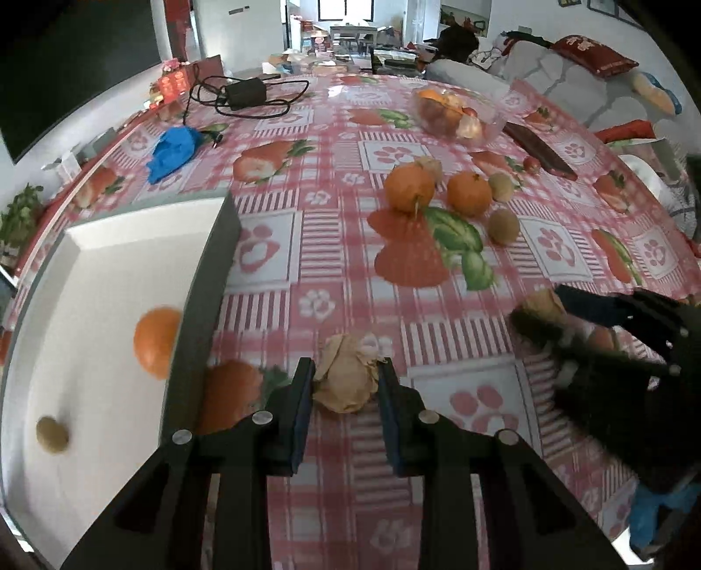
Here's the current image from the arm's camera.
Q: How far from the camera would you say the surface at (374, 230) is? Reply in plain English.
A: The surface at (374, 230) appears at a camera distance of 179 mm.
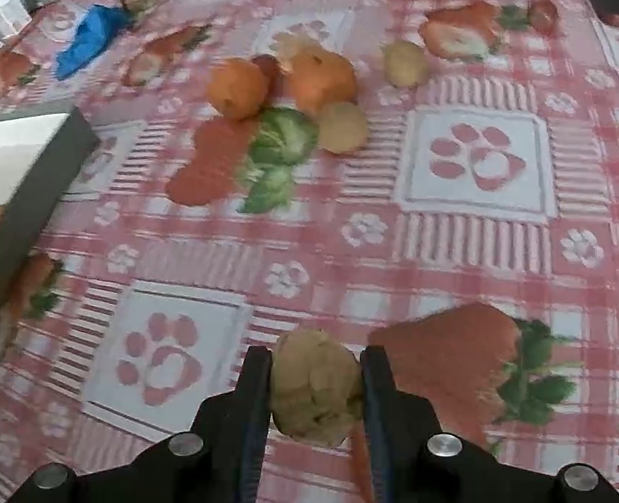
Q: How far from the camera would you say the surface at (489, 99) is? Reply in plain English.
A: The surface at (489, 99) appears at a camera distance of 222 mm.
